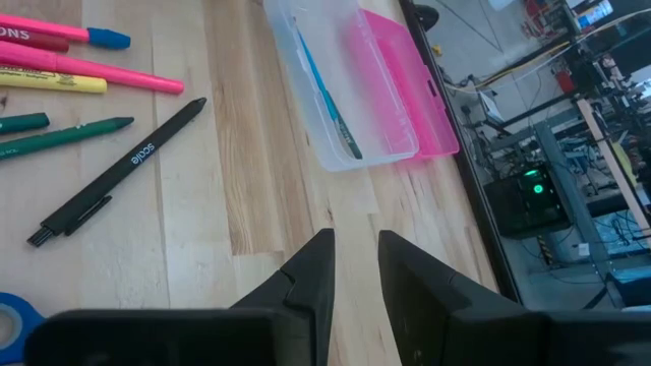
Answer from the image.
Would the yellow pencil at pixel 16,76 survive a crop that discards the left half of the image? no
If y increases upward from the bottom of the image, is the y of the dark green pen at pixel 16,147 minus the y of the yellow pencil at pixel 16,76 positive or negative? negative
